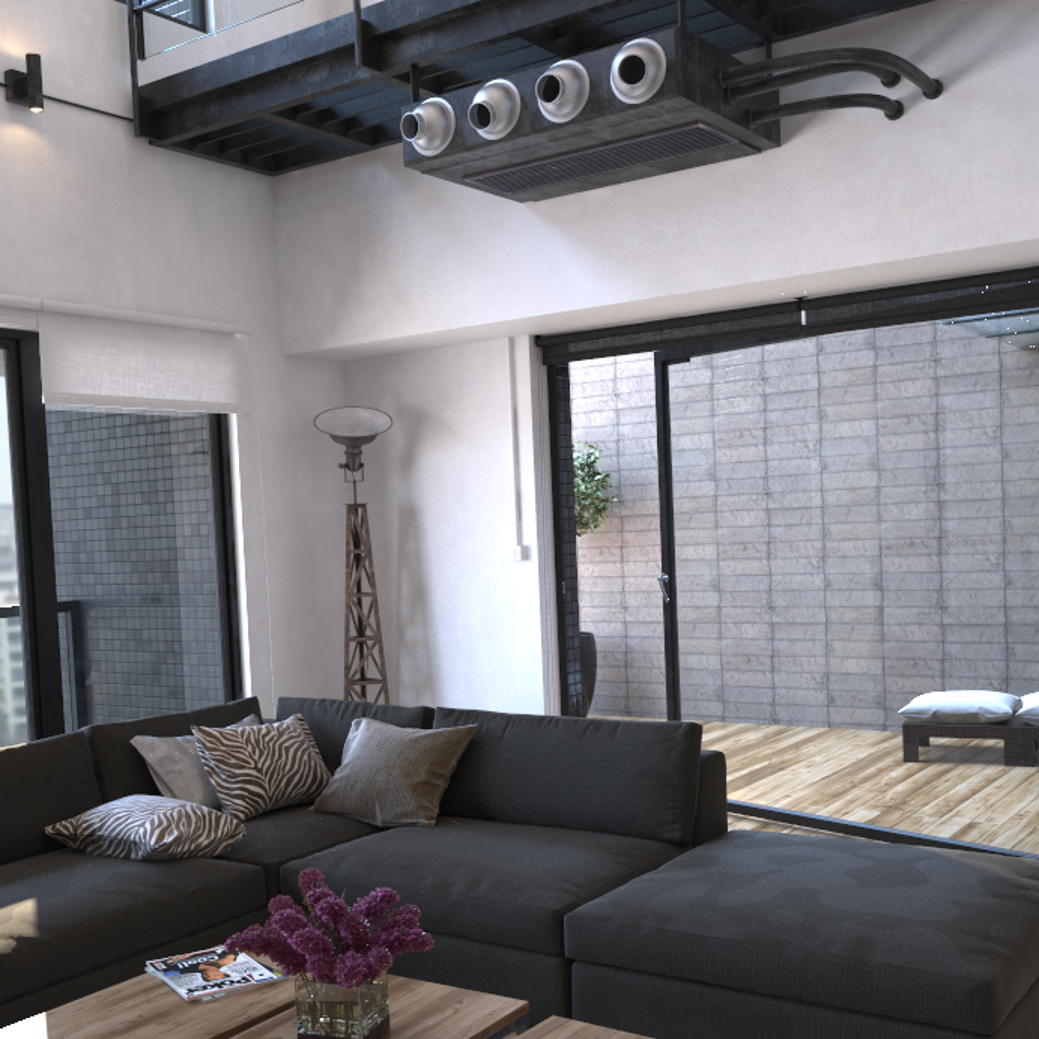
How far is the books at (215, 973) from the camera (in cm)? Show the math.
Edges: (146, 965), (283, 976)
True span ≈ 29.7 cm
Span in pixels = √((283 − 146)² + (976 − 965)²) = 137 px
Focal length ≈ 1330 px
Depth = focal length × true span / span in pixels = 1330 × 29.7 / 137 = 288.3 cm
